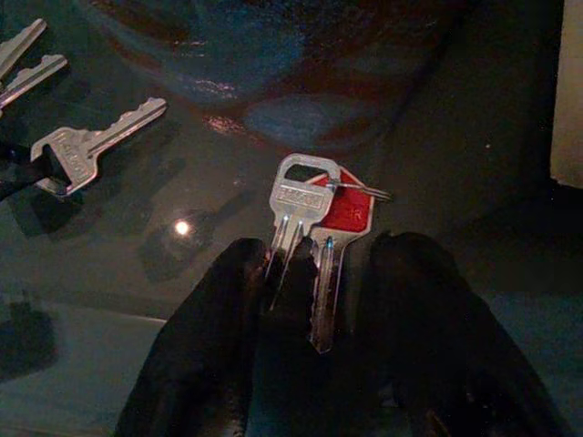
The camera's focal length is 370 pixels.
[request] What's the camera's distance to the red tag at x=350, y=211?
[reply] 4.3in.
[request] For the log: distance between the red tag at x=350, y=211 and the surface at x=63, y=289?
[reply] 3.6in.
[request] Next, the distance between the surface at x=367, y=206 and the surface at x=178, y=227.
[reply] 2.3in.
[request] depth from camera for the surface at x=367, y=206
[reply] 4.4in.
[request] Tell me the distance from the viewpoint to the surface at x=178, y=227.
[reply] 4.5in.
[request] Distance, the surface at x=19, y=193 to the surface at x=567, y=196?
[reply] 6.6in.
